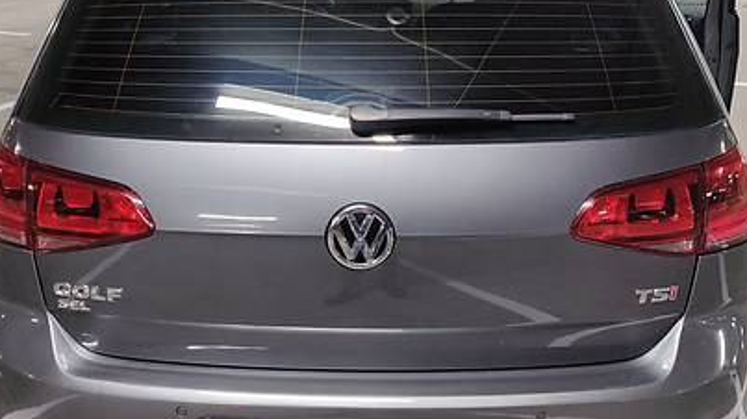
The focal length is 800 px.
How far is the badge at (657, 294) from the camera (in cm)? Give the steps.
Edges: (636, 297), (679, 292)
Real span: about 8.0 cm
Apparent span = sqrt((679 - 636)^2 + (297 - 292)^2) = 43 px
Distance from the camera = focal length * real span / apparent span = 800 * 8.0 / 43 = 148.8 cm
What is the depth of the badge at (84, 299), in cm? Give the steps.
Edges: (52, 295), (121, 299)
Real span: about 12.7 cm
Apparent span = sqrt((121 - 52)^2 + (299 - 295)^2) = 69 px
Distance from the camera = focal length * real span / apparent span = 800 * 12.7 / 69 = 147.2 cm
